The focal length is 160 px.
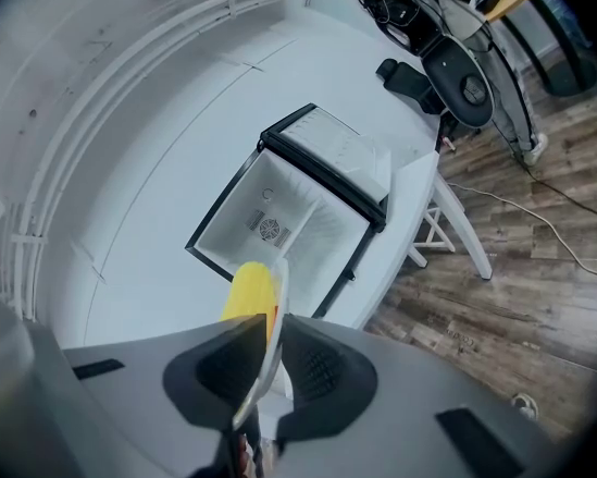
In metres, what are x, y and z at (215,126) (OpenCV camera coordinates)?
(-0.632, -0.892, 1.033)

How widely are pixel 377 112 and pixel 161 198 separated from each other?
200.2cm

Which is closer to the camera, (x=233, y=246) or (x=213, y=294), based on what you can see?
(x=233, y=246)

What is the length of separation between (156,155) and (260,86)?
1090 mm

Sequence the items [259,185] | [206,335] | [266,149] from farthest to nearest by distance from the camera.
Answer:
[259,185] > [266,149] > [206,335]

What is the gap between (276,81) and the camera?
113.1 cm

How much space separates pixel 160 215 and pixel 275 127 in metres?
1.041

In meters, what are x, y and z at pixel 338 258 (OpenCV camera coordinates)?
(0.137, 0.066, 0.554)

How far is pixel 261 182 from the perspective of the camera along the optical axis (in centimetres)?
62.0

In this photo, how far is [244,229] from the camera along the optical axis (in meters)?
0.642

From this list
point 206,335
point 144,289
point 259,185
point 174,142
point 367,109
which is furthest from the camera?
point 367,109

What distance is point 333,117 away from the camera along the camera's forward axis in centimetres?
63.8

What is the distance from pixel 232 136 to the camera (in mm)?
1053

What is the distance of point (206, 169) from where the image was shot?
1.003 m

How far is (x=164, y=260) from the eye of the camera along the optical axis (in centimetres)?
90.2

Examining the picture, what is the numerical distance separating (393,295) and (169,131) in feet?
7.244

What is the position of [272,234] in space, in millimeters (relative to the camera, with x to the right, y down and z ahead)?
(-106, -17, 659)

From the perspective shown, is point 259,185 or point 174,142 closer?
point 259,185

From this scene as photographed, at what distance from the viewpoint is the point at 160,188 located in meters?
0.918

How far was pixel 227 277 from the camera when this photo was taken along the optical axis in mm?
434

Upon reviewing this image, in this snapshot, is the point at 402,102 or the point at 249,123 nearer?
the point at 249,123

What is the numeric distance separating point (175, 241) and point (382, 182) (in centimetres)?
120.8

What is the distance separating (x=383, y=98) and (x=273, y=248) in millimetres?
1893
